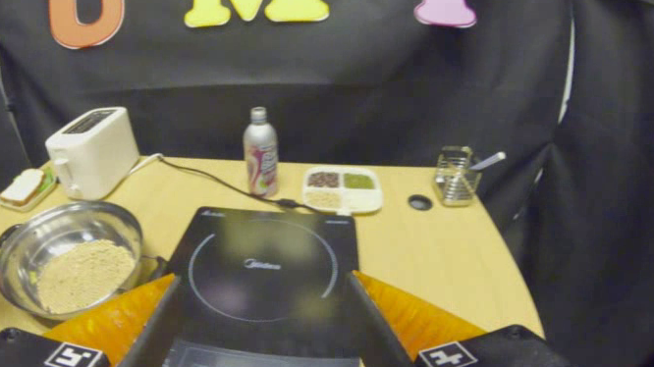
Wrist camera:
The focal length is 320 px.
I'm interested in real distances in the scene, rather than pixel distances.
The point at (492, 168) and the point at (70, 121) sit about 1.298 meters from each other.
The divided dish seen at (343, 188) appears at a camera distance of 0.642 meters.
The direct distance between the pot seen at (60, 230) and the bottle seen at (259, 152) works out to 0.395 meters.
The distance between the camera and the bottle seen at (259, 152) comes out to 0.564 meters.
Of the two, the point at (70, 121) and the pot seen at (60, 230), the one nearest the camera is the pot seen at (60, 230).
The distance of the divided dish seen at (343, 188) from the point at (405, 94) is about 0.319 meters.
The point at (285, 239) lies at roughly 0.459 meters from the camera.
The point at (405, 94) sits 0.740 meters from the camera.
